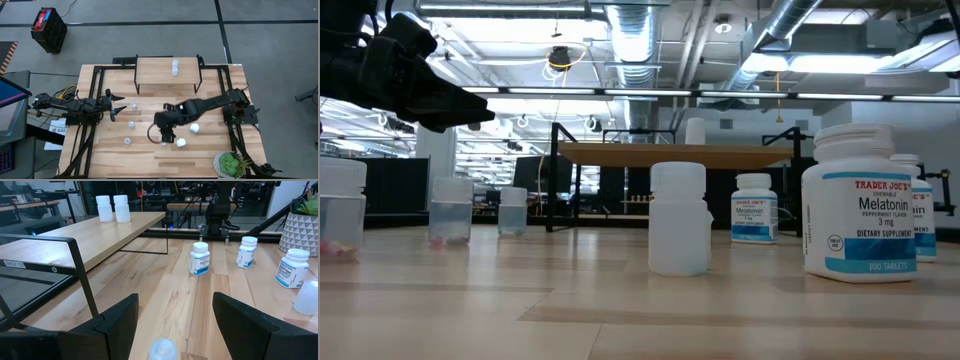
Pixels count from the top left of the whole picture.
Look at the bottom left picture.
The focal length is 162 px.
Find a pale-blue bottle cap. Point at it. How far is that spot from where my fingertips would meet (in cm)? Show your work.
Where the fingertips would meet: at (175, 300), depth ≈ 11.0 cm
Pale-blue bottle cap: at (163, 349), depth ≈ 18.7 cm
Ahead = object depth - fingertip depth = 18.7 - 11.0 = 7.7 cm
Right of the fingertips ≈ -0.7 cm
Down from the fingertips ≈ 7.1 cm
Total distance = sqrt(ahead^2 + right^2 + down^2) = sqrt(7.7^2 + (-0.7)^2 + 7.1^2) = 10.5 cm
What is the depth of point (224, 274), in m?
0.445
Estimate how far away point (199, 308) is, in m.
0.330
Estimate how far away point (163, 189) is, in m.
3.304
